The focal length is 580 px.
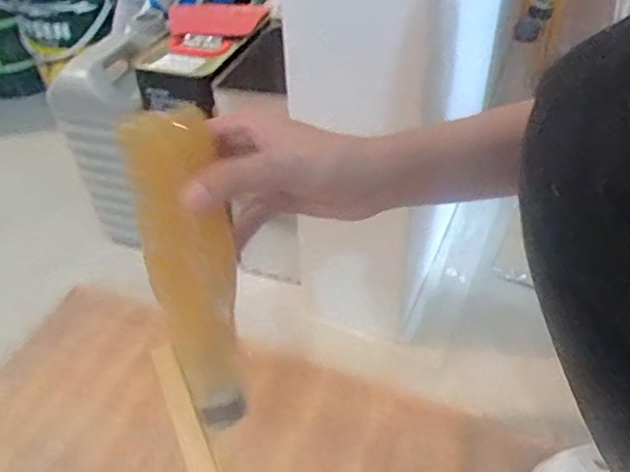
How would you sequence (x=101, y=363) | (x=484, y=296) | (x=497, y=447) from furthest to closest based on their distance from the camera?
(x=484, y=296), (x=101, y=363), (x=497, y=447)

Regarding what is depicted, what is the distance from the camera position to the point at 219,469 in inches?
18.62

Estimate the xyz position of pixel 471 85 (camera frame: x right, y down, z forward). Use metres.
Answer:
(0.200, -0.192, 0.737)

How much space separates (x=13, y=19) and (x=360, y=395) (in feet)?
2.441

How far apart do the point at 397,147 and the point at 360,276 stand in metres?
0.257

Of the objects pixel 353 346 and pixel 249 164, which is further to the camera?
pixel 353 346

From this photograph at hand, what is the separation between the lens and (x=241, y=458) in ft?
1.577

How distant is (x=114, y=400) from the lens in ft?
1.780

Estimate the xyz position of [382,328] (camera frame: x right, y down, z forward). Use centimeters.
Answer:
(7.0, 9.5, 59.4)

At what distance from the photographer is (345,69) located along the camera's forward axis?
0.438 meters

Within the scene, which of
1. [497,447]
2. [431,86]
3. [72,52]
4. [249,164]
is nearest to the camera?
[249,164]

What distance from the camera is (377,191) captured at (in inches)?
13.10

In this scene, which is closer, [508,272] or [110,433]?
[110,433]

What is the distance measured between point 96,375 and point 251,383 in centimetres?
15.0

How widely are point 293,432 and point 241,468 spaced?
5.3 cm

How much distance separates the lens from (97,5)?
31.21 inches

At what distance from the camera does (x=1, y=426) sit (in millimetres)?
515

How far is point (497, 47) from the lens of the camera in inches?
29.07

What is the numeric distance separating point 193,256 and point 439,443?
11.90 inches

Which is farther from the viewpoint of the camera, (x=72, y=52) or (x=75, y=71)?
(x=72, y=52)

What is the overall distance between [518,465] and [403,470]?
96mm

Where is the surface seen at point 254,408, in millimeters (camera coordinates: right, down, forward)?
(-55, 156, 521)

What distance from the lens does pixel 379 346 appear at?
1.980ft
